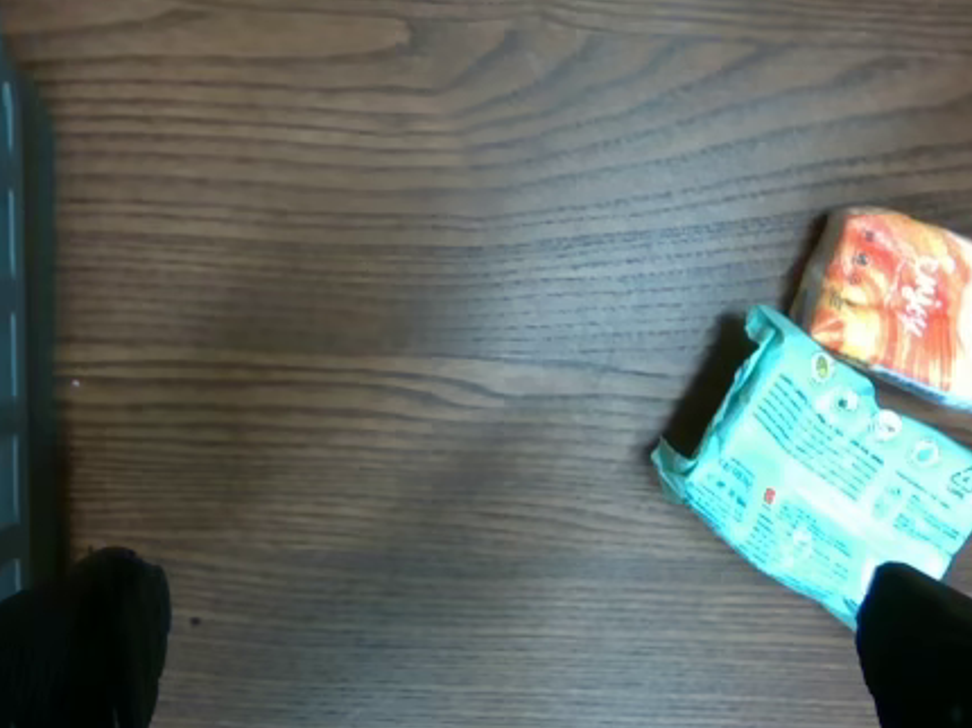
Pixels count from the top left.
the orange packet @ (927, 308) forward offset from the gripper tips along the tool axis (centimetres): 15.8
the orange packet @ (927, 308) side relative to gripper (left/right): right
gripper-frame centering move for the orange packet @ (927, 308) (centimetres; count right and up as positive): [14.4, -3.0]
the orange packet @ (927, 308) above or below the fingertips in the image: above
